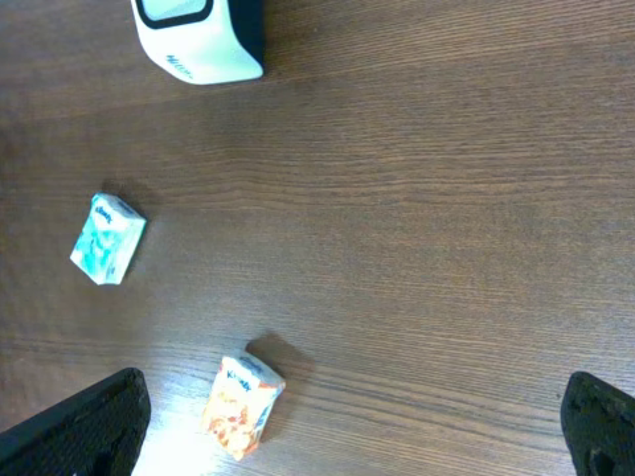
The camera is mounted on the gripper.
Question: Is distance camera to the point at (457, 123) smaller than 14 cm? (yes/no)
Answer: no

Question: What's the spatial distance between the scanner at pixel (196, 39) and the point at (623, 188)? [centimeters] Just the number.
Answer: 31.9

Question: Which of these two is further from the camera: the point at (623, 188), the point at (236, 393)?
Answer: point at (236, 393)

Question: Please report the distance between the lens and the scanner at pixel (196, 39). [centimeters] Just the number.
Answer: 33.2

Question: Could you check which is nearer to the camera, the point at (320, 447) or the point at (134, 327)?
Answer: point at (320, 447)

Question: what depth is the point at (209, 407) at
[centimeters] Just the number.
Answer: 37.4

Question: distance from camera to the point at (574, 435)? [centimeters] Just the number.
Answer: 8.6

